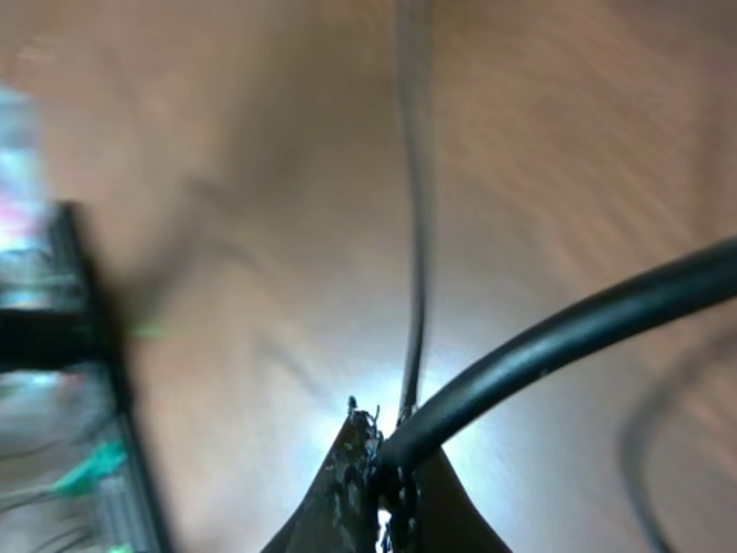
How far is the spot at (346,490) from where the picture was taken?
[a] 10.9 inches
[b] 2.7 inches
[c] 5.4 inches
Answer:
b
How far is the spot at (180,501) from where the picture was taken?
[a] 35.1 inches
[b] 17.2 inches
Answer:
b
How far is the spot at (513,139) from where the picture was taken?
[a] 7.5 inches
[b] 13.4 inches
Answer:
b
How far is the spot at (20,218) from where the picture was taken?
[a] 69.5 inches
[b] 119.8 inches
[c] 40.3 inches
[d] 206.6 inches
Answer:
c
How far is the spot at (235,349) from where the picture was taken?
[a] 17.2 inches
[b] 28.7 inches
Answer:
a
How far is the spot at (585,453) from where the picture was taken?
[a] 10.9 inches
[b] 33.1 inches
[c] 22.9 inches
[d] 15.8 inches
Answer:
a
